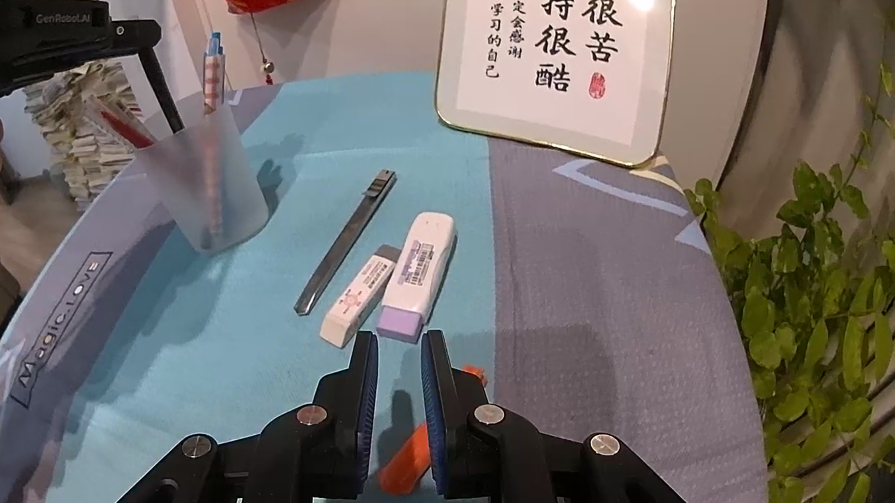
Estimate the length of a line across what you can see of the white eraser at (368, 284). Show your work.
Physical span ≈ 6.5 cm
Edges: (327, 341), (396, 248)
Span in pixels = √((396 - 327)² + (341 - 248)²) = 116 px
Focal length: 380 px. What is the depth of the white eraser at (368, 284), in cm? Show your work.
Depth = focal length × physical span / span in pixels = 380 × 6.5 / 116 = 21.3 cm
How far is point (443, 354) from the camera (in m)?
0.105
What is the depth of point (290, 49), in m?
0.632
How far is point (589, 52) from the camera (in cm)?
24.0
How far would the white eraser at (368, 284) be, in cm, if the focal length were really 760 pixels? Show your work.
Depth = focal length × physical span / span in pixels = 760 × 6.5 / 116 = 42.6 cm
